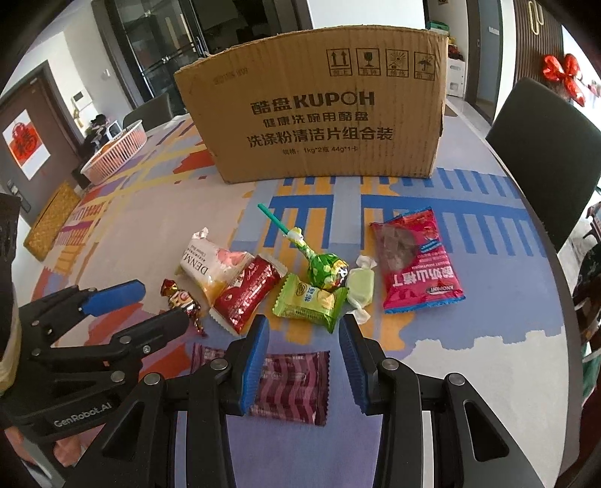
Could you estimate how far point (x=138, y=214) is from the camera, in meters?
~0.28 meters
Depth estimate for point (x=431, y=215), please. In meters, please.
~0.16 meters
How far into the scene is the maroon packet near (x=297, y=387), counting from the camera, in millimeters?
~119 millimeters
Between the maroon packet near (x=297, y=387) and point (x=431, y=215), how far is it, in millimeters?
~158 millimeters
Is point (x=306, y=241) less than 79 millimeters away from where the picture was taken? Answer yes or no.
no
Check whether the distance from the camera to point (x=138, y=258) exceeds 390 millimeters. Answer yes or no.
no
